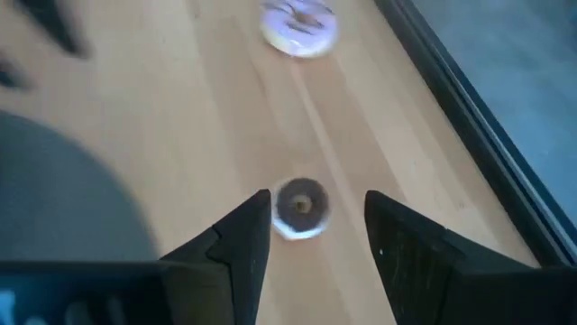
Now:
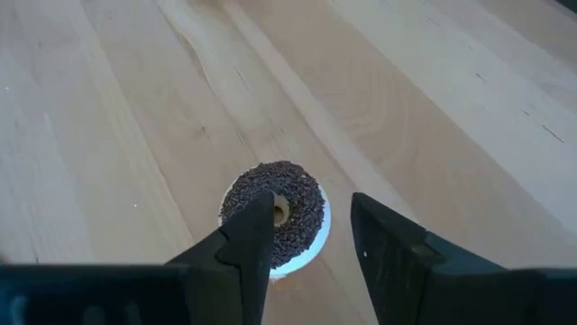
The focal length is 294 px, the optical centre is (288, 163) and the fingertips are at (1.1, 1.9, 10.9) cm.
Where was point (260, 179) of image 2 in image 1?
[299, 183]
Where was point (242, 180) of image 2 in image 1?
[290, 181]
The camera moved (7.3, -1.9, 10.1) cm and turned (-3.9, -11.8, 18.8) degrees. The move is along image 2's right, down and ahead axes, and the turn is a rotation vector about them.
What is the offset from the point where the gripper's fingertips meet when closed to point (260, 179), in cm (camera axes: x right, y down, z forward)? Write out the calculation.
Same point in image 1: (299, 183)
Lens distortion: small
Without the rotation = (299, 183) rotated by (3.9, 11.8, -18.8) degrees = (363, 149)
Parallax in x = 363 − 260 = 103 px
Pixels from centre = 363 − 288 = 75 px
Depth = (focal length × move right − pixels from centre × move ahead) / parallax = (294 × 7.3 − 75 × 10.1) / 103 = (2146.2 − 757.5) / 103 = 1388.7 / 103 = 13.5 cm
Right of the camera = (x − centre x) × depth / focal length = (260 − 288) × 13.5 / 294 = -1.3 cm
Down from the camera = (y − centre y) × depth / focal length = (179 − 163) × 13.5 / 294 = 0.7 cm
From the fingertips = (right, down, depth) − fingertips = (-1.3, 0.7, 13.5) − (1.1, 1.9, 10.9) = (-2.4, -1.2, 2.6) cm
Is that point where the fingertips would close? no
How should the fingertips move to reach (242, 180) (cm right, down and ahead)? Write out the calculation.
Same point in image 1: (290, 181)
Lens distortion: small
Without the rotation = (290, 181) rotated by (3.9, 11.8, -18.8) degrees = (353, 150)
Parallax in x = 353 − 242 = 111 px
Pixels from centre = 353 − 288 = 65 px
Depth = (focal length × move right − pixels from centre × move ahead) / parallax = (294 × 7.3 − 65 × 10.1) / 111 = (2146.2 − 656.5) / 111 = 1489.7 / 111 = 13.4 cm
Right of the camera = (x − centre x) × depth / focal length = (242 − 288) × 13.4 / 294 = -2.1 cm
Down from the camera = (y − centre y) × depth / focal length = (180 − 163) × 13.4 / 294 = 0.8 cm
From the fingertips = (right, down, depth) − fingertips = (-2.1, 0.8, 13.4) − (1.1, 1.9, 10.9) = (-3.2, -1.1, 2.5) cm
Is that point where the fingertips would close? no
